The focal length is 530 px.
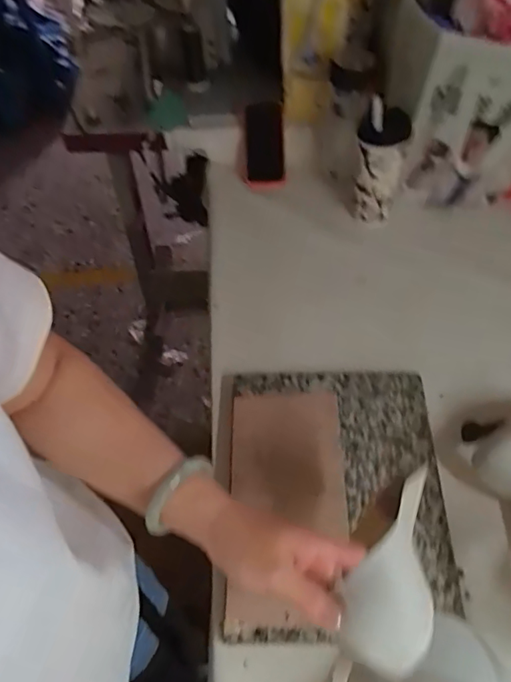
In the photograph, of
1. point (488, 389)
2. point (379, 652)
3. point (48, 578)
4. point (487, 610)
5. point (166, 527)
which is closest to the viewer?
point (48, 578)

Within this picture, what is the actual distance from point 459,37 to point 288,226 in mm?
388

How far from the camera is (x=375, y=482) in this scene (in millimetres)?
670

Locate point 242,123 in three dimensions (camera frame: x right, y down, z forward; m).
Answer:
(-0.026, -0.427, 1.175)

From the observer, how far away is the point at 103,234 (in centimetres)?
222.2

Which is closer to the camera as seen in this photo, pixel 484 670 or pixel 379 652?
pixel 379 652

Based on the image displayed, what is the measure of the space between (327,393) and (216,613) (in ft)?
1.125

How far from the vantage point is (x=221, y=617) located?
0.575 meters

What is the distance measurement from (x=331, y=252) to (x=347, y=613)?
757 millimetres

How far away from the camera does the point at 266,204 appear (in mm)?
1110

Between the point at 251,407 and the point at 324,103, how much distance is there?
0.707 m

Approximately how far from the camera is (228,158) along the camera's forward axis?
117.7cm

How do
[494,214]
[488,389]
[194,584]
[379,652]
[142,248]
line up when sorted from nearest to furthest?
[379,652] < [488,389] < [194,584] < [494,214] < [142,248]

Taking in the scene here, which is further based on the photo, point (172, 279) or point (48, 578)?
point (172, 279)

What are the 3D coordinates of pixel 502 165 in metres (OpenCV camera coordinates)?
(0.424, -0.287, 0.960)

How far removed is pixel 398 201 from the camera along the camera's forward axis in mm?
1068

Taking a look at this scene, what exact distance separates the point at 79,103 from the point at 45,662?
1150 millimetres

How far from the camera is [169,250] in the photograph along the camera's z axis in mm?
2074

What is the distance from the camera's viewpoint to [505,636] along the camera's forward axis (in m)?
0.558

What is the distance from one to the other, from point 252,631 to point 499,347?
56.7 centimetres

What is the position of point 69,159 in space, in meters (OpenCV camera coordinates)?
(-0.863, -0.802, 2.659)

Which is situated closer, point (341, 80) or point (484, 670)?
point (484, 670)

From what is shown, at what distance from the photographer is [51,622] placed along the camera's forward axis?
272 mm
